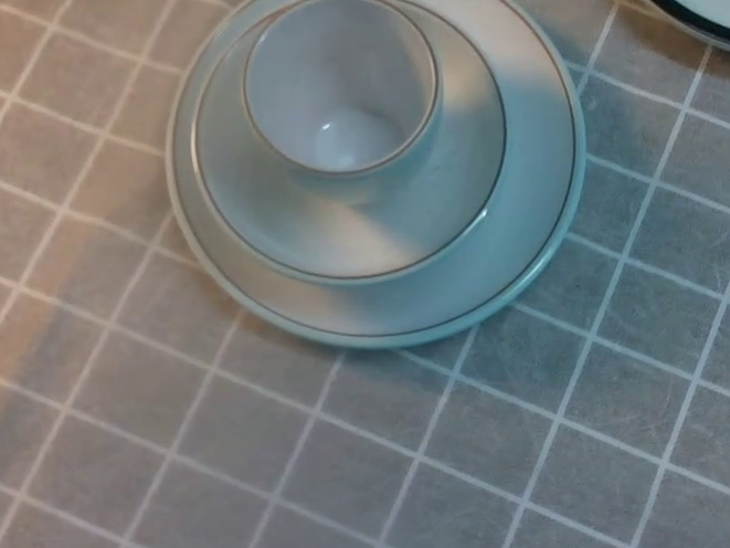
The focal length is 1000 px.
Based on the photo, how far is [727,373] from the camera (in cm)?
41.5

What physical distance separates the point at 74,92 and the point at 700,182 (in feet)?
0.953

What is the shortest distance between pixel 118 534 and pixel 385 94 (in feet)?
0.699

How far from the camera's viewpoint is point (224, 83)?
0.423 m

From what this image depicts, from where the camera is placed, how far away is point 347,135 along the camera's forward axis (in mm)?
449

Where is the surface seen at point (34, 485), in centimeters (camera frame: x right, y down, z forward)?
(-13.5, 8.8, 43.9)

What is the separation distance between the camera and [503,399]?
424mm

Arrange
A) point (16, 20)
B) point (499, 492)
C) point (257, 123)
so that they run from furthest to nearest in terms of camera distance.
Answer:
point (16, 20) → point (499, 492) → point (257, 123)

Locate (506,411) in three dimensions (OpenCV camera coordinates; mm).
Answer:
(60, 59, 423)

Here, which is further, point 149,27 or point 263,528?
point 149,27

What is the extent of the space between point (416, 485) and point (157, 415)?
114mm

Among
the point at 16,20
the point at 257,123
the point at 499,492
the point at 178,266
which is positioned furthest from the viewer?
the point at 16,20

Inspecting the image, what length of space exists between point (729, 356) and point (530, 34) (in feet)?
0.552

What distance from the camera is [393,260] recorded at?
0.398 m

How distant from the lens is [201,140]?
0.420 m

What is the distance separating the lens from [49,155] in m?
0.481

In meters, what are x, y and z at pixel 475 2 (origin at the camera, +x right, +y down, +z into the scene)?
(0.050, -0.123, 0.455)

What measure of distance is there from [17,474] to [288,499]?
0.372 feet

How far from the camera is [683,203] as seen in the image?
43.8 cm

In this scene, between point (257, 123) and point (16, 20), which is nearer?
point (257, 123)

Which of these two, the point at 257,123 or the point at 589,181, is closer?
the point at 257,123

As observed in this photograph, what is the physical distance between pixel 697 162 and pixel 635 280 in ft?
0.207

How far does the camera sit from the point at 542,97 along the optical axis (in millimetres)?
439
